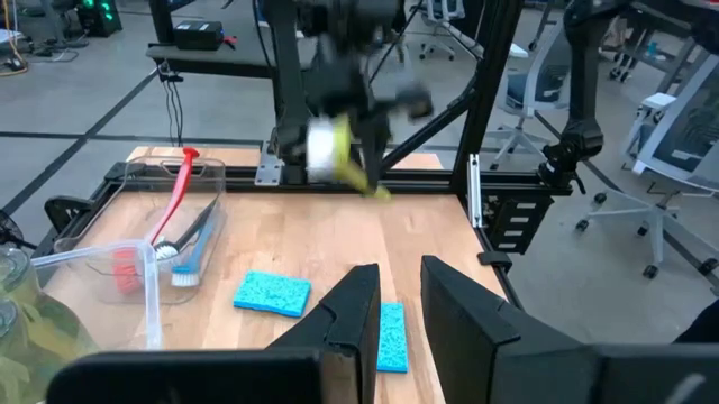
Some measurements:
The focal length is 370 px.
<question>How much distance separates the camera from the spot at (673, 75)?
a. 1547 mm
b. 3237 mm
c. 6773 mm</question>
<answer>b</answer>
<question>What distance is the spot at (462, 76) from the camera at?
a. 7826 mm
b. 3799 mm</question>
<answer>b</answer>
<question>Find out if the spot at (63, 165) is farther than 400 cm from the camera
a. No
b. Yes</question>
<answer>a</answer>
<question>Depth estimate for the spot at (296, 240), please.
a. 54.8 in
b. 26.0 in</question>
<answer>b</answer>
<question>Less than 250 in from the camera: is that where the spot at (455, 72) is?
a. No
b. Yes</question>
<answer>b</answer>
